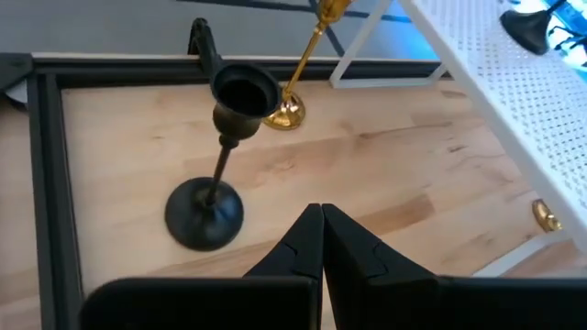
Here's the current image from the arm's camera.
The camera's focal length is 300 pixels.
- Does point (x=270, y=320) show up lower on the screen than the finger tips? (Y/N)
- Y
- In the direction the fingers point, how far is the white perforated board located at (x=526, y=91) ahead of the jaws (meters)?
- 0.196 meters
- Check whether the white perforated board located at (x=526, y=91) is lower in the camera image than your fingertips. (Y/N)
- N
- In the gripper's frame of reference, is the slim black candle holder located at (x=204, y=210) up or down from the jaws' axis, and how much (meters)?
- down by 0.065 meters
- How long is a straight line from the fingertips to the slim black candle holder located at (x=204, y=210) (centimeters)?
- 17.0 centimeters
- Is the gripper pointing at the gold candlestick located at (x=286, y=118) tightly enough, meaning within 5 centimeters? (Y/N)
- Y
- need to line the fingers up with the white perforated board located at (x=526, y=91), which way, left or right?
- right
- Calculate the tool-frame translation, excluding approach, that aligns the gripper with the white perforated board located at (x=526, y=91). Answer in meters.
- right by 0.212 meters, up by 0.029 meters
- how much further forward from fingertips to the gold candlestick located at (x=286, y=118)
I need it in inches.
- 9.9 inches
